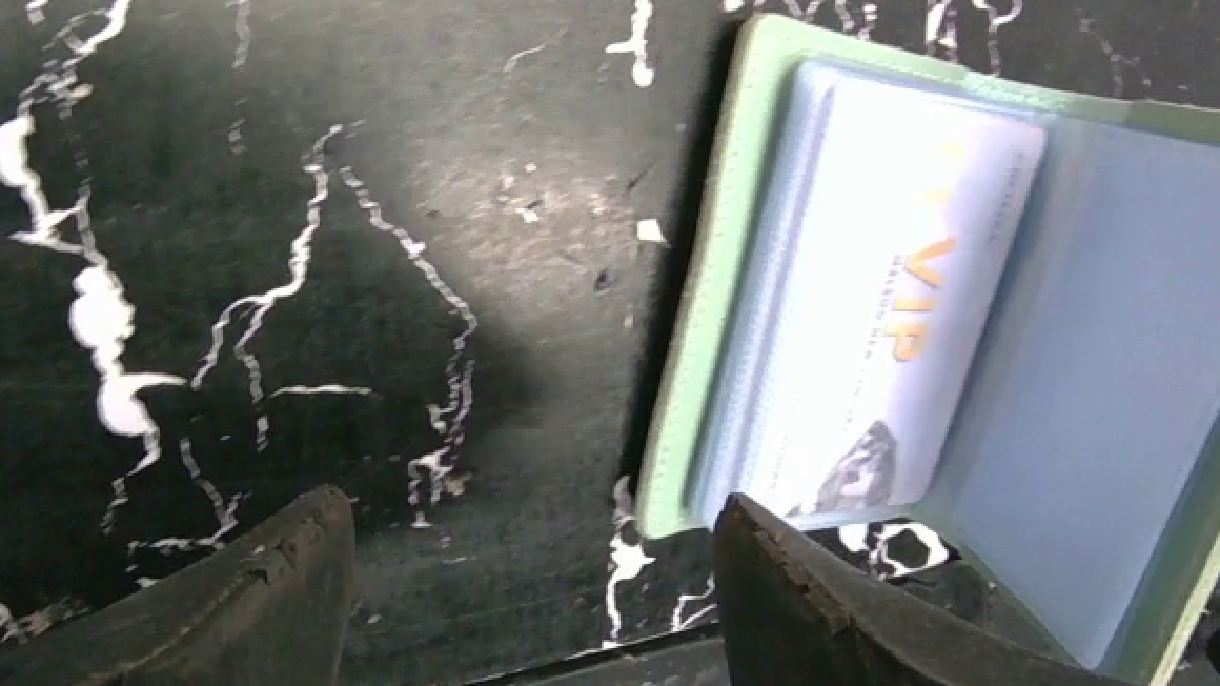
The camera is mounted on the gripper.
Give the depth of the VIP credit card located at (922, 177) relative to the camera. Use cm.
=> 18.3
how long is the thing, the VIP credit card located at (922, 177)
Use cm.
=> 9.5
